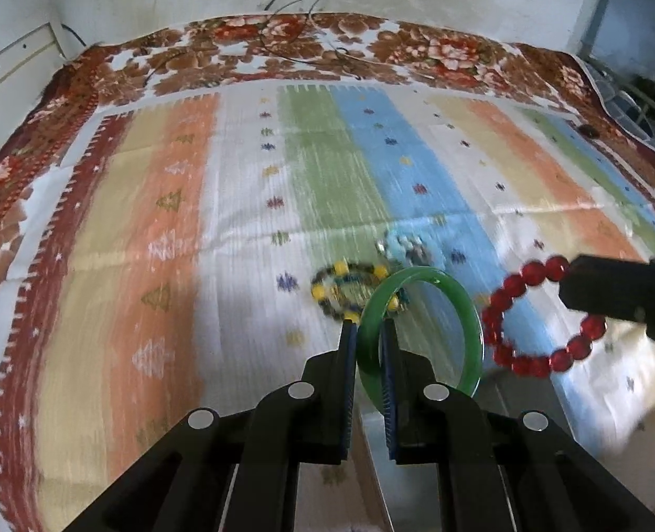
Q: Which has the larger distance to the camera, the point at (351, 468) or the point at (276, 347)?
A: the point at (276, 347)
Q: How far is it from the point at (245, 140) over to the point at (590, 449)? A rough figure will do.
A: 59 centimeters
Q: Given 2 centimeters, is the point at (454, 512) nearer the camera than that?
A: nope
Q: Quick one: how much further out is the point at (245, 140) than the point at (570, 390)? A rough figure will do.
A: 22 centimeters
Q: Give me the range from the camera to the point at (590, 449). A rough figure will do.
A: 20 centimeters
